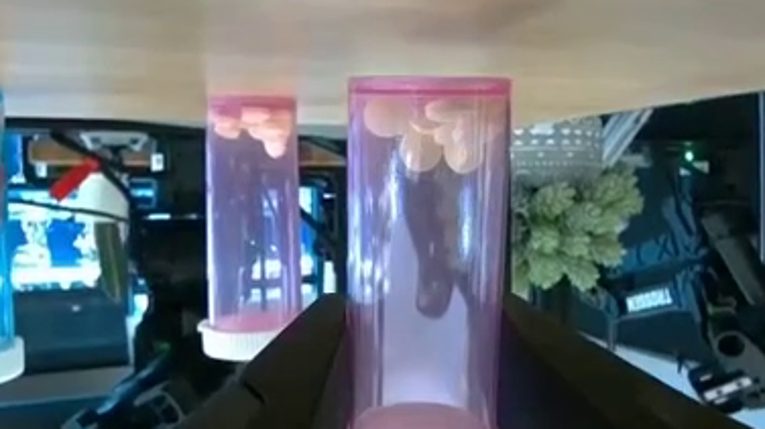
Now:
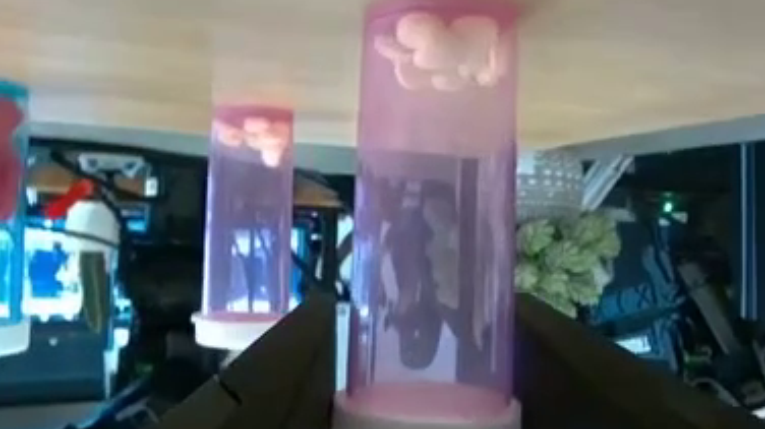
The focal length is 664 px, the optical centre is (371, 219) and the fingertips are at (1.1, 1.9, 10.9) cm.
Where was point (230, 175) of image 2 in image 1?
[230, 167]
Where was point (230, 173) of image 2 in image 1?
[230, 165]
